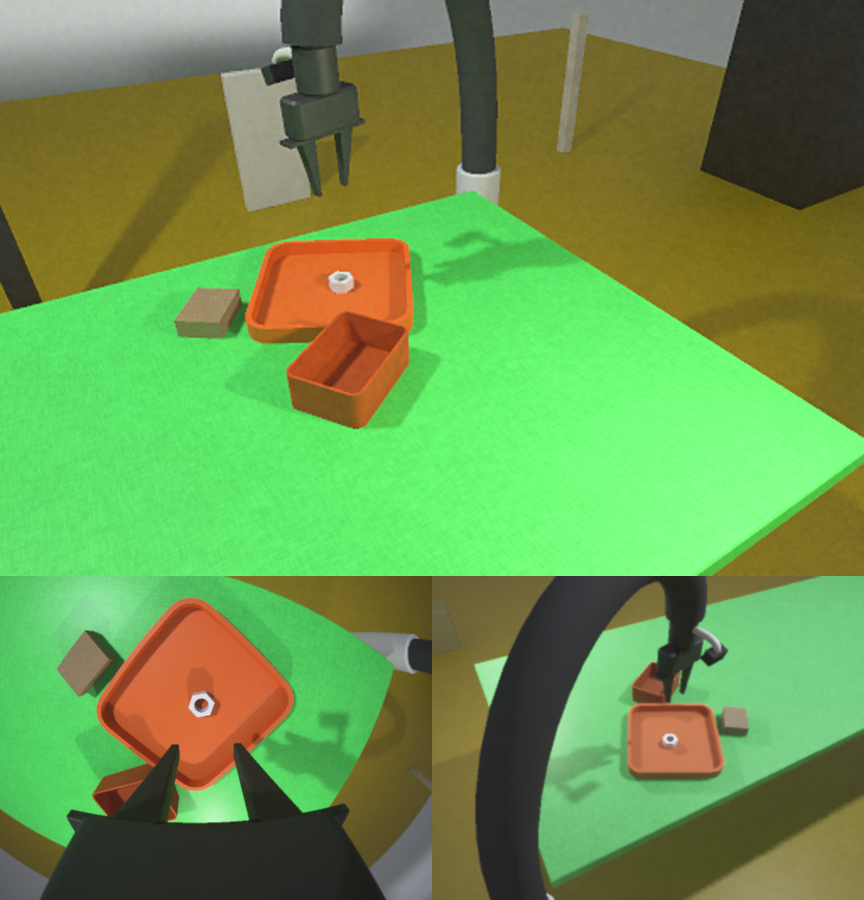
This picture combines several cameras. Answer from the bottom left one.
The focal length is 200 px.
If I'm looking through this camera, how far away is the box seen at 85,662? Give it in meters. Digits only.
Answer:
0.224
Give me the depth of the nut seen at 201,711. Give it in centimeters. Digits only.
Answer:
28.4
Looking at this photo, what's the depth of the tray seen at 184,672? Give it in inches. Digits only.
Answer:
10.6
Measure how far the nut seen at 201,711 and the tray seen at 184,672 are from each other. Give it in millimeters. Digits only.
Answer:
61
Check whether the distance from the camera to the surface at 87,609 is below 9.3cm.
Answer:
No
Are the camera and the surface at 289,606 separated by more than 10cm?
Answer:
Yes
